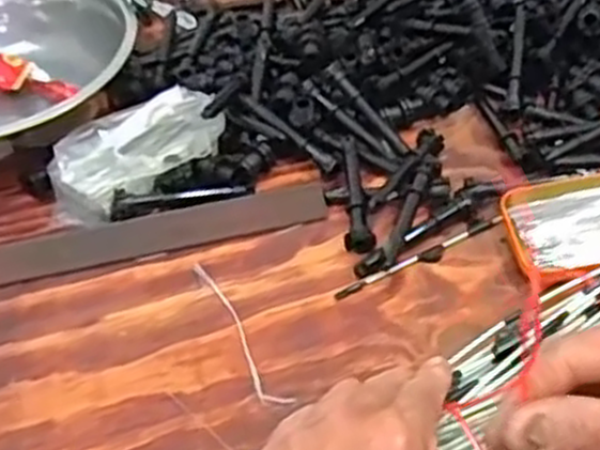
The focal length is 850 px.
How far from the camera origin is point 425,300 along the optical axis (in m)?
0.540

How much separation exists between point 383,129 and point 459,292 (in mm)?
155

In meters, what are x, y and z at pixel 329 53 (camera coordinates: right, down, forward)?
(0.027, -0.137, 0.691)

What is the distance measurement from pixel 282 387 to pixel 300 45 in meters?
0.316

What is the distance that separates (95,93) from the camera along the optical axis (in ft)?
2.284

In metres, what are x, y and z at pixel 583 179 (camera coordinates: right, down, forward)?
(0.202, -0.033, 0.585)

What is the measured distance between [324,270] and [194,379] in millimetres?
113

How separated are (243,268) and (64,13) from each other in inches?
11.79

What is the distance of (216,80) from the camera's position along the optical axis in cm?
70.7

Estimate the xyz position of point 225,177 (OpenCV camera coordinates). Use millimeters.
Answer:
(-51, -33, 624)

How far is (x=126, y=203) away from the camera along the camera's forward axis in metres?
0.613

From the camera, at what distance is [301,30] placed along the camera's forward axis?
28.13 inches

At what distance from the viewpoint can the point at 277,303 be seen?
55.5cm

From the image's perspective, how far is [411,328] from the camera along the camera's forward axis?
0.526m

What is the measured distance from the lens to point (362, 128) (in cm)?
64.1

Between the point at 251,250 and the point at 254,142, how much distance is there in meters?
0.092

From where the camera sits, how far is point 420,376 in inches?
15.71
